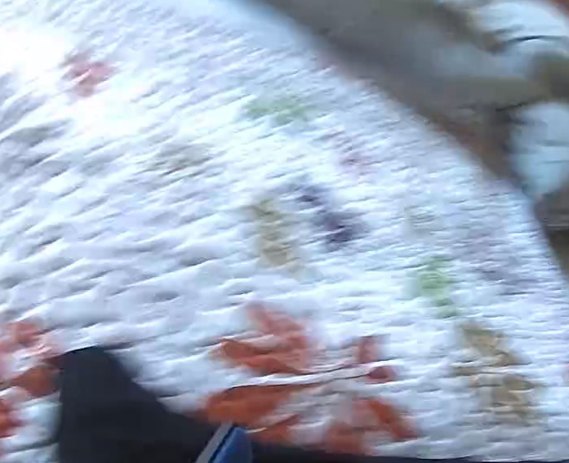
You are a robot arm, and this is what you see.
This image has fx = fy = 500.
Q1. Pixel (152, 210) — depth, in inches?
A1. Roughly 14.9 in.

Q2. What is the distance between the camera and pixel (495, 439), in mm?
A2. The camera is 388 mm from pixel (495, 439).

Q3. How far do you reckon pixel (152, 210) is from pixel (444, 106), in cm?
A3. I get 60.5 cm.

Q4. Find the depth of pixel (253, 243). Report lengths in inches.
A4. About 16.2 in.

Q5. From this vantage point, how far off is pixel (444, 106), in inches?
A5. 32.1 in or so.

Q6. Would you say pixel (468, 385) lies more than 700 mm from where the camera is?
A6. No.

